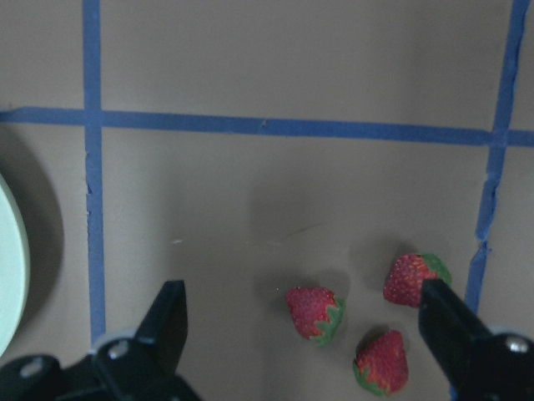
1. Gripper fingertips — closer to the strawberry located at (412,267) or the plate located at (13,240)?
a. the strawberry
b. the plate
a.
